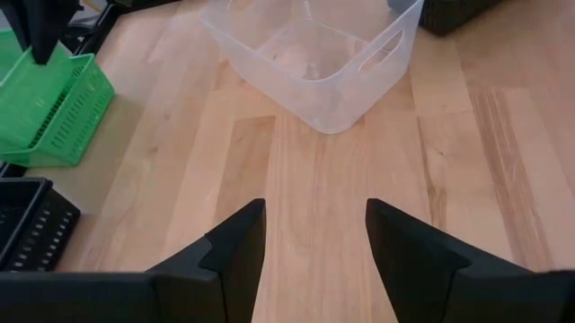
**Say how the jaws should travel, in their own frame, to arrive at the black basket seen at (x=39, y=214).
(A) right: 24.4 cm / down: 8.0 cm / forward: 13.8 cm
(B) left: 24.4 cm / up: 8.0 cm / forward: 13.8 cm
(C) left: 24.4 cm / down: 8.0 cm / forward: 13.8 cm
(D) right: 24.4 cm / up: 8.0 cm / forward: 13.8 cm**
C

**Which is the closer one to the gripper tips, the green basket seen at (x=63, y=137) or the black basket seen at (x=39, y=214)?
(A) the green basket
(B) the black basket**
B

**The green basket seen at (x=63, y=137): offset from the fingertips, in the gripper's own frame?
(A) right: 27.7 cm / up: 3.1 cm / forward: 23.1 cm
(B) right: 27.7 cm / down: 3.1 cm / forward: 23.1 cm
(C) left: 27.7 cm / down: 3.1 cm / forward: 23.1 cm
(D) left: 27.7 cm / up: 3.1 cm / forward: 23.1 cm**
C

